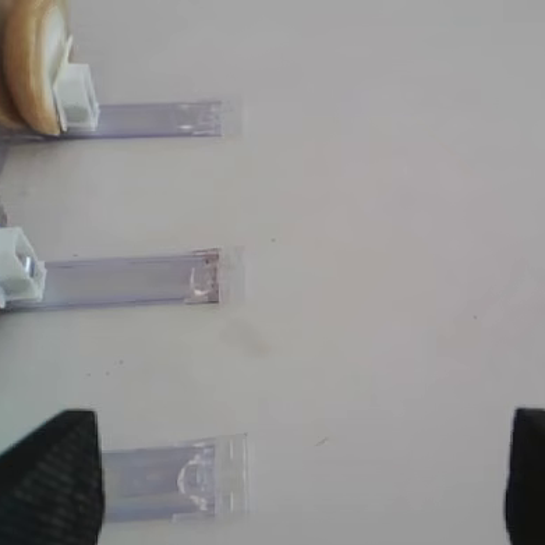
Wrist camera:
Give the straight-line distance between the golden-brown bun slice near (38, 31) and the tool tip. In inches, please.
About 12.2 inches.
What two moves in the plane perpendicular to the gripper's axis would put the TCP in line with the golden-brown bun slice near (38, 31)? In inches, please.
Left by 5.2 inches; up by 2.9 inches.
